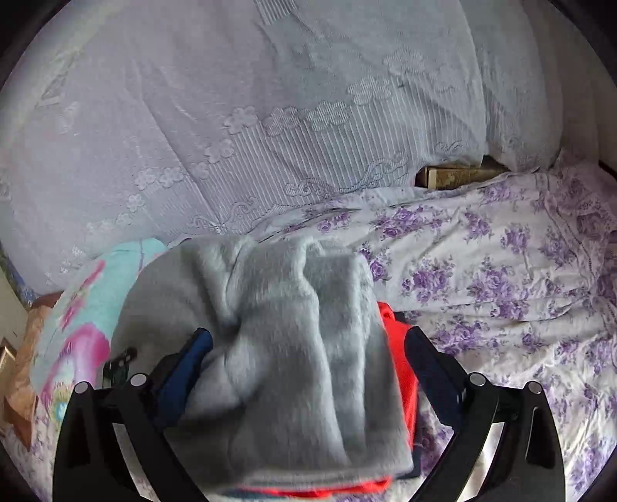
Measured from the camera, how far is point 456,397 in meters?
0.060

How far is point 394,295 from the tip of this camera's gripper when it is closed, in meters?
0.166

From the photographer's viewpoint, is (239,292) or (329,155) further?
(329,155)

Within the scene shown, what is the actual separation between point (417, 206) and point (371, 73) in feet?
0.593

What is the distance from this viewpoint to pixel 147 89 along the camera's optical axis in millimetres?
233

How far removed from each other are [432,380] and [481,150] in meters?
0.342

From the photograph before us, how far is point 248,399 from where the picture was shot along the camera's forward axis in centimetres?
8.5

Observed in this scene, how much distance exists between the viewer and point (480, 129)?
22.9 centimetres

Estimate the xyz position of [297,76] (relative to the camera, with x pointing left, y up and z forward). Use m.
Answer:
(0.016, 0.231, 0.227)

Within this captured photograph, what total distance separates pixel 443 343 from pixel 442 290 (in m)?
0.061

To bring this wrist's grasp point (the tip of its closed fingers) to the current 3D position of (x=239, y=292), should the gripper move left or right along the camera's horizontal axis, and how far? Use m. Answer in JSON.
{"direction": "left", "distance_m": 0.036}

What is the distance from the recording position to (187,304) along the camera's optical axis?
114mm

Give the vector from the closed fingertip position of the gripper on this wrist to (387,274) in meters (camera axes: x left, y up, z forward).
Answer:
(-0.090, 0.024, 0.143)

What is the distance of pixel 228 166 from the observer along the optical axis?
0.327m

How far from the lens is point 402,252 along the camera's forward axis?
0.895 ft

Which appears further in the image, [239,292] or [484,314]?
[484,314]

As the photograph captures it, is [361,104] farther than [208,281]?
Yes

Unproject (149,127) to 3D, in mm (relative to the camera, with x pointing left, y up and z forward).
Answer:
(268, 225, 277)

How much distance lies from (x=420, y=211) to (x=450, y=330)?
15.3 centimetres

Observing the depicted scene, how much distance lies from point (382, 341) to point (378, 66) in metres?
0.294

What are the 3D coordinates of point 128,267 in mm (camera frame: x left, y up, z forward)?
(339, -6, 347)

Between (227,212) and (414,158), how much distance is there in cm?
30.9

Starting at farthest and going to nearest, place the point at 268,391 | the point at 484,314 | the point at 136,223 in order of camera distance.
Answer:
the point at 136,223, the point at 484,314, the point at 268,391

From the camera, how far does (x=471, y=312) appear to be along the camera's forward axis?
0.759 ft

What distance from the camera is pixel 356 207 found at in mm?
304

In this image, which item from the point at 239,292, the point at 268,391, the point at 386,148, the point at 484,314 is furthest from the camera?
the point at 386,148

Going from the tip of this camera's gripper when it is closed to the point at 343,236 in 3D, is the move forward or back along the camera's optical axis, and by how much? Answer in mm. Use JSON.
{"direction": "forward", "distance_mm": 169}
